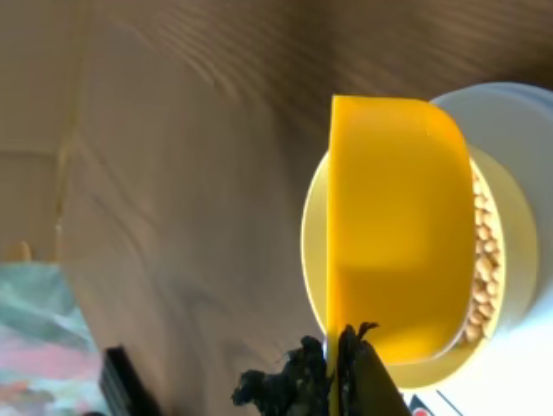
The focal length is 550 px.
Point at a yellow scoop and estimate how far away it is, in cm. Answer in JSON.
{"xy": [401, 198], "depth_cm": 11.7}
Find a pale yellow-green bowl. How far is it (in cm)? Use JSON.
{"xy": [510, 234], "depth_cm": 19.7}
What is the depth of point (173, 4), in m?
0.599
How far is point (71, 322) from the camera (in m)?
1.092
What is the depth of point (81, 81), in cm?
86.4
